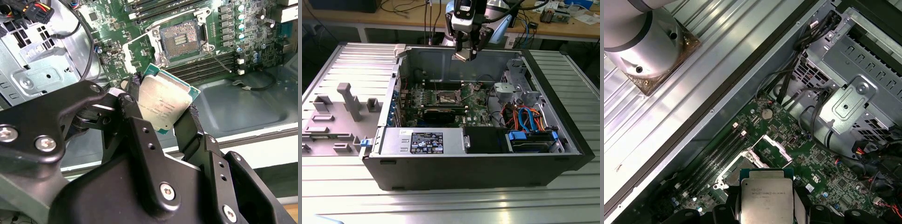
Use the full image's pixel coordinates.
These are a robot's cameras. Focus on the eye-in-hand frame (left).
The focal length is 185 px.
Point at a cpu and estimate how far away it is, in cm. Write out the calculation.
Pixel: (164, 100)
Endpoints: (139, 87), (182, 113)
Size in pixels = √((182 - 139)² + (113 - 87)²) = 50 px
True size ≈ 4.2 cm
Distance from the camera = focal length · true size / size in pixels = 185 · 4.2 / 50 = 15.5 cm
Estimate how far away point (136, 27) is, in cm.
28.9
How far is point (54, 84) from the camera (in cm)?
25.9
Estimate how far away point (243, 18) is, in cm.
27.5
